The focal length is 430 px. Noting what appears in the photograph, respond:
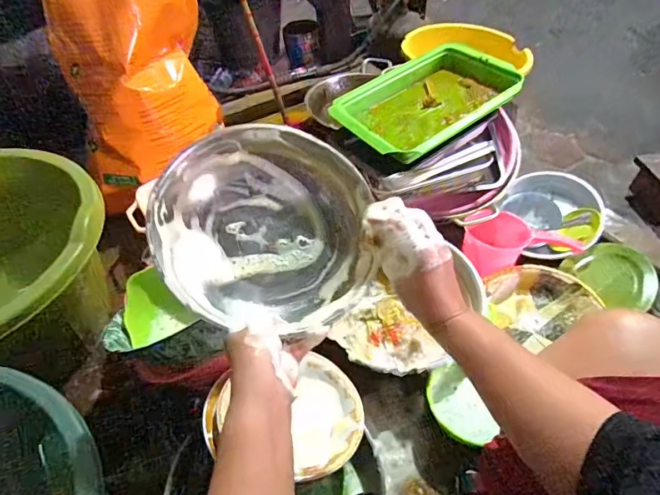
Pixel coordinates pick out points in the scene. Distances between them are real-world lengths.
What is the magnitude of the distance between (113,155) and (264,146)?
65.9 cm

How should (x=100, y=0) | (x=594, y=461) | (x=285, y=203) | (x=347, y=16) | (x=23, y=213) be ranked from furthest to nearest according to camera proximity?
(x=347, y=16) → (x=23, y=213) → (x=100, y=0) → (x=285, y=203) → (x=594, y=461)

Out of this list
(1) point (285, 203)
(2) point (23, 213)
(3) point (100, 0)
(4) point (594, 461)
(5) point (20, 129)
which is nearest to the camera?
(4) point (594, 461)

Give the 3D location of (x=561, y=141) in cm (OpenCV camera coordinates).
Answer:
(76.1, -34.7, 141.6)

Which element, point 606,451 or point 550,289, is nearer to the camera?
point 606,451

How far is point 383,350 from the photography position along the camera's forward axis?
0.847 meters

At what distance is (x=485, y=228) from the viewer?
3.230 ft

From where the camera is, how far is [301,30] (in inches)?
63.05

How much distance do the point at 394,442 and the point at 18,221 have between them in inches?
37.61

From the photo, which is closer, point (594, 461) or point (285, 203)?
point (594, 461)

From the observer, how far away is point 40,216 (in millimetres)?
1040

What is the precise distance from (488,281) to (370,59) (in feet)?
3.055

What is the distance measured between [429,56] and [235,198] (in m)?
0.841

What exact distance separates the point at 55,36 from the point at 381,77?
74.3cm

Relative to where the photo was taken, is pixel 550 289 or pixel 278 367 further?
pixel 550 289

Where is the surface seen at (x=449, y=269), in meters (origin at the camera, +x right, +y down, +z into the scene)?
(0.127, 0.023, 0.459)

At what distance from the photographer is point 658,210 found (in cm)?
114.9

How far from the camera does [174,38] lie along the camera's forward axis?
3.329ft

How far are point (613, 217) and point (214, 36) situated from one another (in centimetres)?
134.7

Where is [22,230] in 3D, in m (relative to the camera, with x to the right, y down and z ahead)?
(-0.707, -0.040, 0.993)

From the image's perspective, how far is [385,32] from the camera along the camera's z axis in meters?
1.608

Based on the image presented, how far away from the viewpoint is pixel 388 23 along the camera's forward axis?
1.595 metres

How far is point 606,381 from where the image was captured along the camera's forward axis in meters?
0.412
